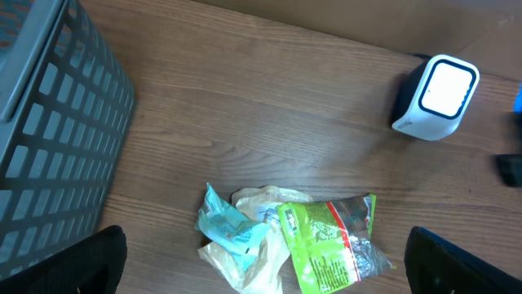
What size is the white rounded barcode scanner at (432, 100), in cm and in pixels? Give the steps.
Physical size ≈ 13.7 cm
Endpoints: (417, 136), (451, 57)
Size in pixels = √((451 - 417)² + (136 - 57)²) = 86 px
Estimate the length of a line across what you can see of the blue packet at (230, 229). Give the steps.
Physical size ≈ 10.2 cm
Endpoints: (200, 208), (257, 248)
Size in pixels = √((257 - 200)² + (248 - 208)²) = 70 px
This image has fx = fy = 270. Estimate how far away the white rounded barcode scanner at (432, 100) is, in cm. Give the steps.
Depth = focal length · physical size / size in pixels = 270 · 13.7 / 86 = 43.0 cm
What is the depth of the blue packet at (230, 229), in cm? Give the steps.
Depth = focal length · physical size / size in pixels = 270 · 10.2 / 70 = 39.3 cm
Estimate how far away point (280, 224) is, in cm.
40.3
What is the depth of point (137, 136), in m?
0.453
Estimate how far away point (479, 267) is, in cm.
6.4
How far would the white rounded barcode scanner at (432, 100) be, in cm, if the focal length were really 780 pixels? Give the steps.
Depth = focal length · physical size / size in pixels = 780 · 13.7 / 86 = 124.3 cm
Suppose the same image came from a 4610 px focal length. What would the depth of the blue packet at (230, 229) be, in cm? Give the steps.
Depth = focal length · physical size / size in pixels = 4610 · 10.2 / 70 = 671.7 cm
